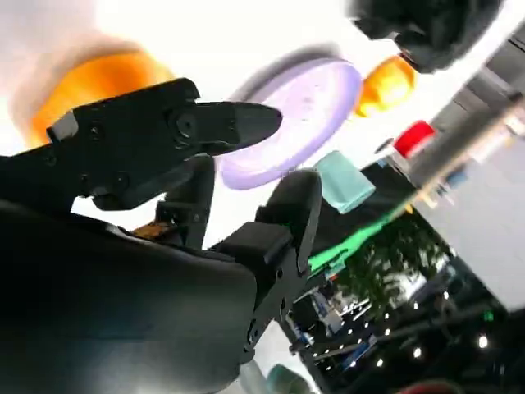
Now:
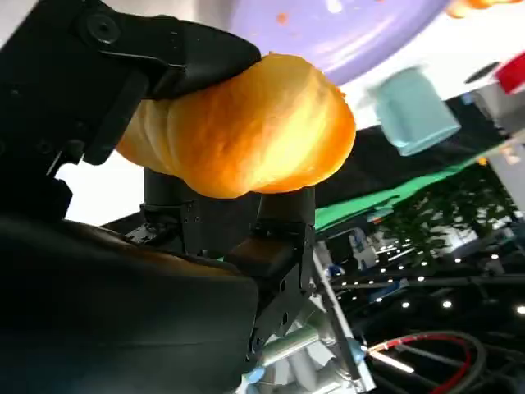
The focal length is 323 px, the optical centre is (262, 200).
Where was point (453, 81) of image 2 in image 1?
[365, 154]
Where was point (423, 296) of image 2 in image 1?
[393, 350]
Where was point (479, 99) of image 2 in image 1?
[391, 162]
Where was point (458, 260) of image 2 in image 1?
[416, 306]
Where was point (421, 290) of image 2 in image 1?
[390, 343]
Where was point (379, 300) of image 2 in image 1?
[353, 364]
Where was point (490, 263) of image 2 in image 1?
[444, 303]
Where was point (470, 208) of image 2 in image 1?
[412, 253]
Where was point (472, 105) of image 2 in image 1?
[387, 167]
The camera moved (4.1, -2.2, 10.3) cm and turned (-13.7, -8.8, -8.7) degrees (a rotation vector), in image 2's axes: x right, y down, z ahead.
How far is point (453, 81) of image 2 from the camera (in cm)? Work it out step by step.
In image 1: (365, 154)
Lens distortion: small
Without the rotation = (365, 154) rotated by (13.7, 8.8, 8.7) degrees = (445, 88)
Shift in x = 445 − 453 = -8 px, too small to triangulate
Depth ≈ 53.8 cm
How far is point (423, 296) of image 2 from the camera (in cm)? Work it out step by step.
In image 1: (393, 350)
Lens distortion: small
Without the rotation = (393, 350) rotated by (13.7, 8.8, 8.7) degrees = (422, 292)
Shift in y = 292 − 296 = -4 px, too small to triangulate
Depth ≈ 449.1 cm
